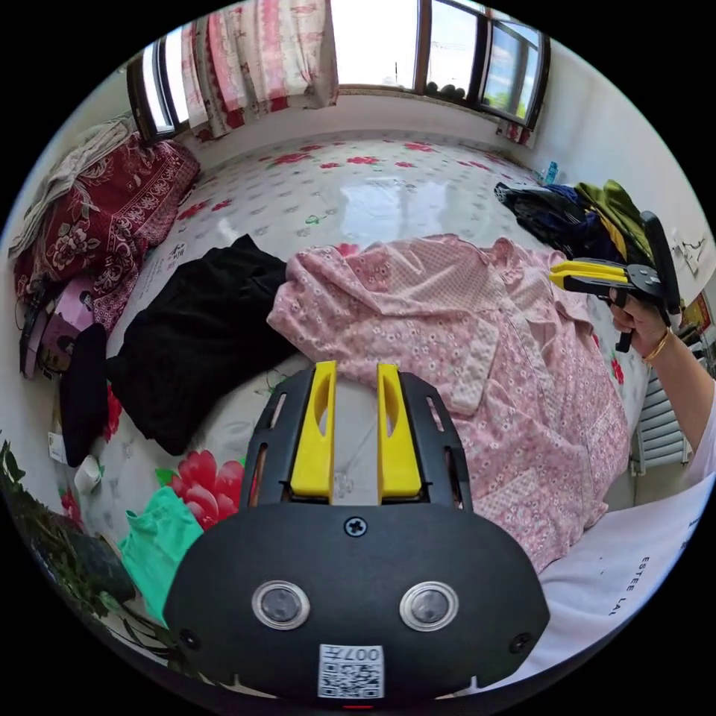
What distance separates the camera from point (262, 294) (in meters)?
0.322

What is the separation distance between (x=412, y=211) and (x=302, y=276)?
52.1cm

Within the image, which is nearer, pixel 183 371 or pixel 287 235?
pixel 183 371

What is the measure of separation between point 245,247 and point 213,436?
0.429 metres

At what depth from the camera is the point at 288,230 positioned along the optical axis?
1.792 feet

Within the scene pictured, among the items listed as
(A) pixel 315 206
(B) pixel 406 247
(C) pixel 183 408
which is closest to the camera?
(C) pixel 183 408

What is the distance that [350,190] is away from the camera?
648 mm

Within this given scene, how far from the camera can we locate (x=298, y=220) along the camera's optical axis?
568 mm

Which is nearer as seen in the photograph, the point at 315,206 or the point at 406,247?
the point at 406,247

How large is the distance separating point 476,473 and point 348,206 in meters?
0.817

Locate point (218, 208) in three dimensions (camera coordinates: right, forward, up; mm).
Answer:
(-664, 671, 733)

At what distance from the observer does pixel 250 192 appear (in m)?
0.706

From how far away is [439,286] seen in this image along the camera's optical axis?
0.399m

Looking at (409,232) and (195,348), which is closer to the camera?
(195,348)

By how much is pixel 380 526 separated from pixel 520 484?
1.367ft

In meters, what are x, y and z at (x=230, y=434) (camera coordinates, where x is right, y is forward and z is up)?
(-0.236, 0.322, -0.123)

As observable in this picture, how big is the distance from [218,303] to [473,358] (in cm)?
49.5

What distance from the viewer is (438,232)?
0.538m

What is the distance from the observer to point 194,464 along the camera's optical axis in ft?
0.986

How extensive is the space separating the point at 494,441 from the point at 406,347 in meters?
0.230

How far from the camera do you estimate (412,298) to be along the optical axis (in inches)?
15.48

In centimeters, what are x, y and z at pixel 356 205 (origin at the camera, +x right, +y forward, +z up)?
(-1.8, 59.7, 55.0)

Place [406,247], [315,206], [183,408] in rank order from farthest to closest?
[315,206] > [406,247] > [183,408]
